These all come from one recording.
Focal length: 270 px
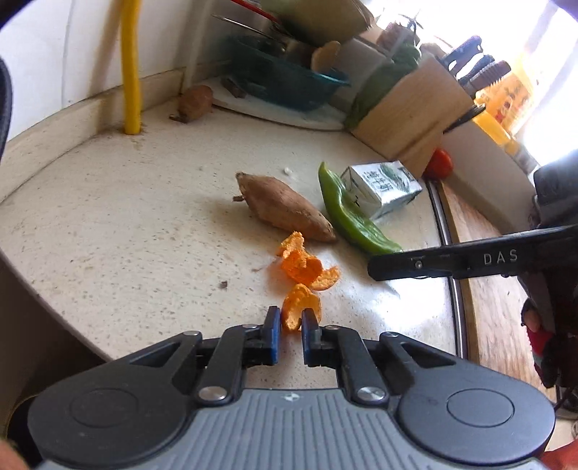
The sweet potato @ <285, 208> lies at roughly 204 mm from the camera.
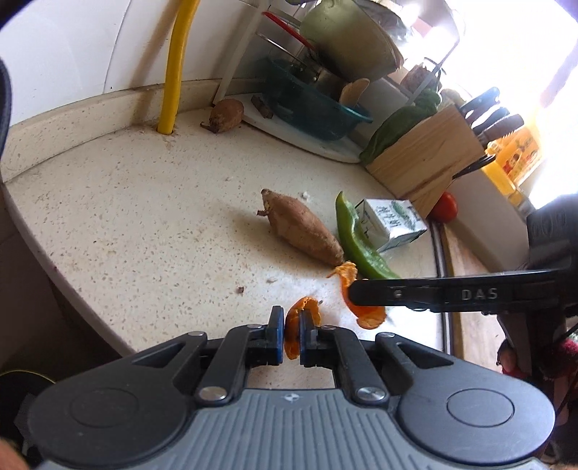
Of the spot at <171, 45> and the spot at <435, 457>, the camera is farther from the spot at <171, 45>.
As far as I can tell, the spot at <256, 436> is 46 mm from the camera.
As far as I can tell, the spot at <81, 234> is 140 mm from the camera.
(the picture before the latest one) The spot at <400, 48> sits 352 mm from the camera.
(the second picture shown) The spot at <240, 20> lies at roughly 256 mm from the camera.
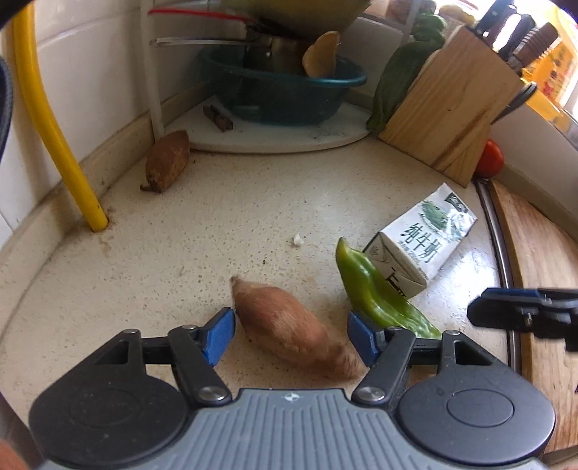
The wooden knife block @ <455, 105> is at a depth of 259 mm.
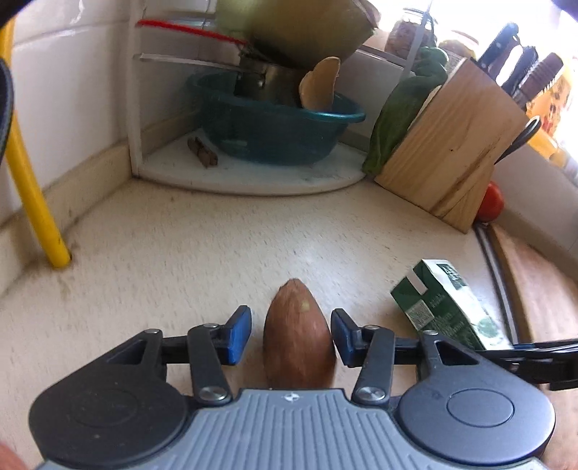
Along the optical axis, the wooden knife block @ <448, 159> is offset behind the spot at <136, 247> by 92 mm.
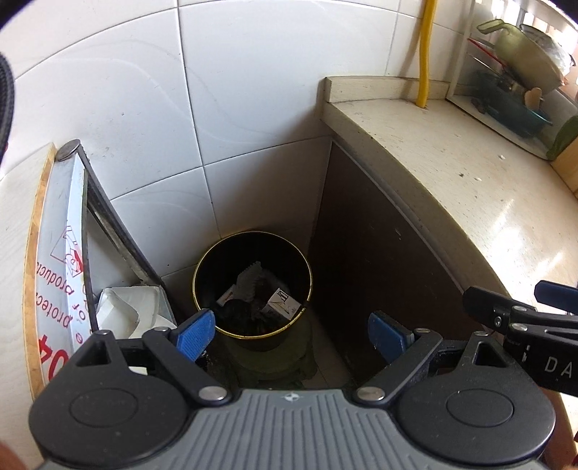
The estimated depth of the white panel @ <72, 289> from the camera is 145 mm.
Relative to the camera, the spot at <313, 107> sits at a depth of 378 mm.
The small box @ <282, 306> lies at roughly 456 mm from the camera.
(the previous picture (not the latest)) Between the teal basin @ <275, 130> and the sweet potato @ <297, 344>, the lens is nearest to the sweet potato.
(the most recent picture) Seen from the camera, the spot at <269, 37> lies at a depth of 260 mm.
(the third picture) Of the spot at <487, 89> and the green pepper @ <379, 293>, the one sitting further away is the spot at <487, 89>.
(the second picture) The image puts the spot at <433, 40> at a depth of 424 mm.
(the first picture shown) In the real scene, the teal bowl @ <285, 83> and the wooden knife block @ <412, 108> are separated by 213 mm, point to point.
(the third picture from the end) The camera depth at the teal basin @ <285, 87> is 241 mm.
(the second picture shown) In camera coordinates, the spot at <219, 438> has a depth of 45 mm.
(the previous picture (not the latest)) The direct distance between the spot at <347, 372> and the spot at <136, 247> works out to 174 mm.
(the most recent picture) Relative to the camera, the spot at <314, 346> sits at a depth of 807 mm.
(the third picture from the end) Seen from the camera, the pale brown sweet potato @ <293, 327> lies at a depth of 141 mm.
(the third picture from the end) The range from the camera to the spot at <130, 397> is 52 mm.
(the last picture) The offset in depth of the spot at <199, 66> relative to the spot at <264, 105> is -84 mm.
